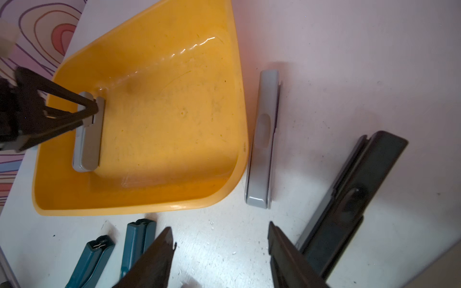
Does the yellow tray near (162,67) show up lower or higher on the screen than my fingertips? higher
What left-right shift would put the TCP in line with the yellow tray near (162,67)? left: 11.7 cm
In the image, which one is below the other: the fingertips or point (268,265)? point (268,265)
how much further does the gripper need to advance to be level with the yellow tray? 25.9 cm
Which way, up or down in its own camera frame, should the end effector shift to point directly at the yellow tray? up
